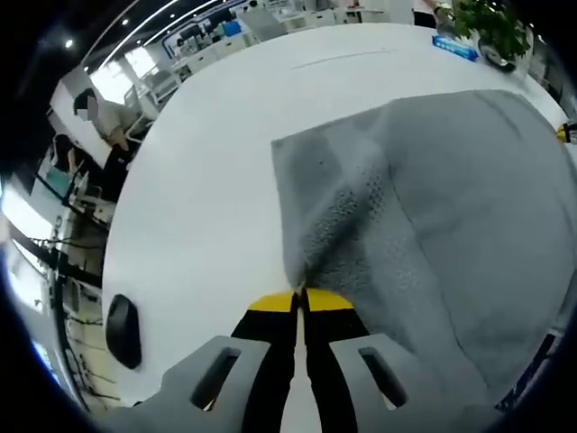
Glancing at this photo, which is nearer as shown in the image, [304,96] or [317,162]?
[317,162]

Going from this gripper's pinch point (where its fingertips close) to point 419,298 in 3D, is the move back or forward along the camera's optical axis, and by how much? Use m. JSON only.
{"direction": "back", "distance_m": 0.023}

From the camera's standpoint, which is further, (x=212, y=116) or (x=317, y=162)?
(x=212, y=116)

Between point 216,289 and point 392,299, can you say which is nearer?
point 392,299

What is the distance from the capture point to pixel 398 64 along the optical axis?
0.849 ft

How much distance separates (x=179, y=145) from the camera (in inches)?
11.72

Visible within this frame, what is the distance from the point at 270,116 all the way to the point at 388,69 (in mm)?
246

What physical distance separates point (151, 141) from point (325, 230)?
21.47 inches

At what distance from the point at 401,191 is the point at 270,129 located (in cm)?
17.5

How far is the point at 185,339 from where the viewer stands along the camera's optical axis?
0.420 ft

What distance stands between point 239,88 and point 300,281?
16.20 inches

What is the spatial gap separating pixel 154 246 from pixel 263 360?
224mm

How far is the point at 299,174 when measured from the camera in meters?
0.18

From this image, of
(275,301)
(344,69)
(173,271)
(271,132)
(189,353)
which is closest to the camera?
(275,301)

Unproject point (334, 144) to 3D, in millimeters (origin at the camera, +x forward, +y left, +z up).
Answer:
(184, -38, 67)

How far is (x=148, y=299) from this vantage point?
159 millimetres

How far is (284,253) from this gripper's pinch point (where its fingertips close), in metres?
0.03

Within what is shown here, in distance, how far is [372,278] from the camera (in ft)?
0.39

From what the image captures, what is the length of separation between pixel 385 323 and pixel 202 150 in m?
0.31

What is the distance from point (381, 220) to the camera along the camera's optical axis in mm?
137

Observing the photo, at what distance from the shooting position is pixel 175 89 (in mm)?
1639

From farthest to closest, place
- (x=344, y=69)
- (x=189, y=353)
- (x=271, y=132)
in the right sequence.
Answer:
(x=344, y=69)
(x=271, y=132)
(x=189, y=353)

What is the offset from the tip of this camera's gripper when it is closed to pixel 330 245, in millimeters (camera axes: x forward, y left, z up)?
(10, -27, 25)

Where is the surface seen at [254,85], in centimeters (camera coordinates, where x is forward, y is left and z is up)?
(33.2, 8.7, 26.3)

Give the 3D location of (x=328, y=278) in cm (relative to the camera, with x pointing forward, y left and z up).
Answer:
(12.7, -2.3, -4.7)

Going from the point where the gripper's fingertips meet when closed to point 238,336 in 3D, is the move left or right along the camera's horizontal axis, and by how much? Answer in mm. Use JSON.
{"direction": "left", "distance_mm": 21}

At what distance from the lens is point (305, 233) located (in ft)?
0.47
